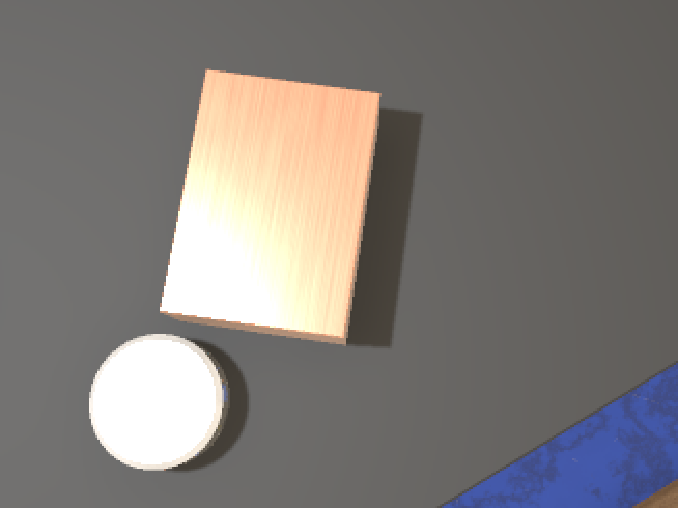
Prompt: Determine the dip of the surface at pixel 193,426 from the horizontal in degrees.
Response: 1

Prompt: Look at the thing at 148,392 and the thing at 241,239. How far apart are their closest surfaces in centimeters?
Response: 1.1

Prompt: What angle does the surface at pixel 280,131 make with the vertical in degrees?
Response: 90

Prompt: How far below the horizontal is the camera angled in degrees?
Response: 80

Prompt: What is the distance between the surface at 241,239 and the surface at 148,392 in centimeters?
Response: 11.5

